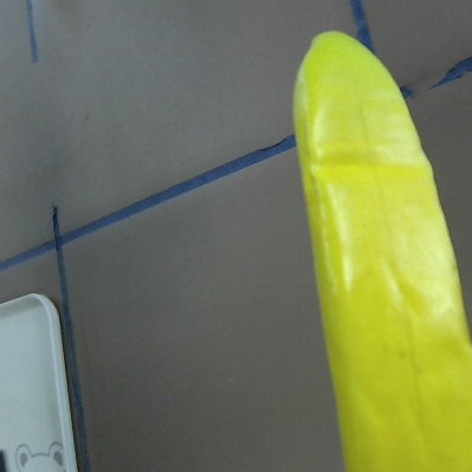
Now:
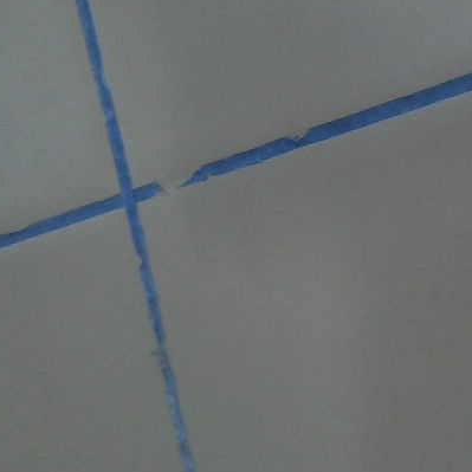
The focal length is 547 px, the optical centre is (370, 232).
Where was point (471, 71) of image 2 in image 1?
out of view
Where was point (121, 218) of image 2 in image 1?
hidden
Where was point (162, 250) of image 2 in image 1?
hidden
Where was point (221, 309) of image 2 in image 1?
out of view
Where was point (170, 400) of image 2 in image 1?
hidden
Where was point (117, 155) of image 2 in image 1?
hidden
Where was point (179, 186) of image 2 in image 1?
[433, 85]
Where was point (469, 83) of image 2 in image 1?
out of view
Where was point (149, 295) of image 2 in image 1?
hidden
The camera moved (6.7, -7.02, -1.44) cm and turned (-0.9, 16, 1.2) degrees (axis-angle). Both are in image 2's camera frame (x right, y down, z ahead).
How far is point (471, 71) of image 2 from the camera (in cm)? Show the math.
Same point in image 1: out of view, so can't triangulate
Depth by eye ≈ 32.2 cm
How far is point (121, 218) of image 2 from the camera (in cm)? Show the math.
Same point in image 1: hidden, so can't triangulate
Depth by eye ≈ 38.1 cm
